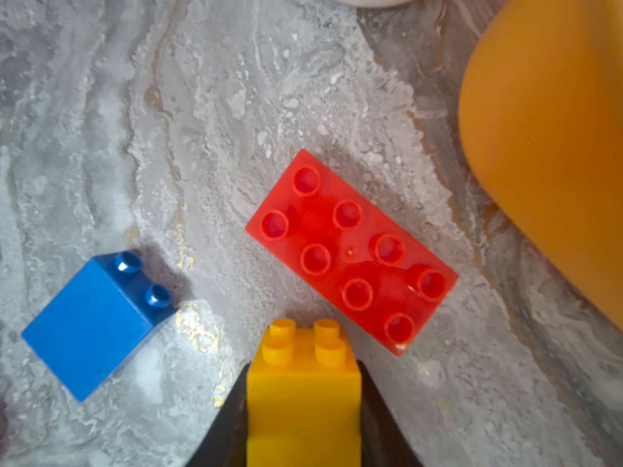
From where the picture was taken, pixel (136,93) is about 0.10 m away.
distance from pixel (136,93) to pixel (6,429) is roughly 0.14 m
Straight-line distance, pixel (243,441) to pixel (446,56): 0.14 m.
